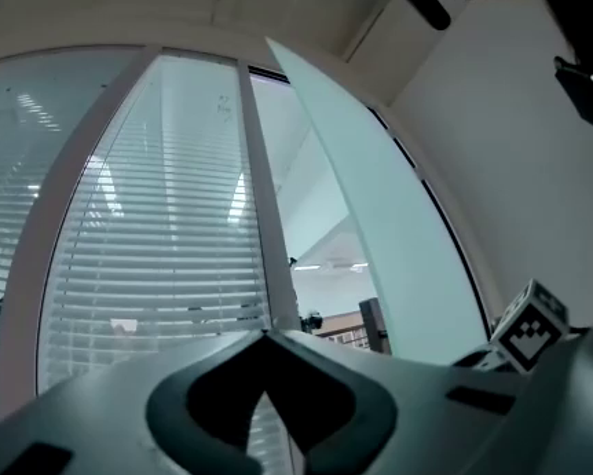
Distance of point (209, 255) from the lens? Give it in centimetres. Round it.

36 cm

From the camera, how far is point (235, 70)? Give it in centimetres. Round it.

75 cm

Has point (176, 307) got more than 50 cm of space between it and the camera? True or false?

false

What's the range from the camera to point (233, 241)? Give it in centimetres. Round it.

39 cm

Compute the norm of the vector from point (235, 70) to point (253, 274). Give it in centimetres. Round it.

93 cm

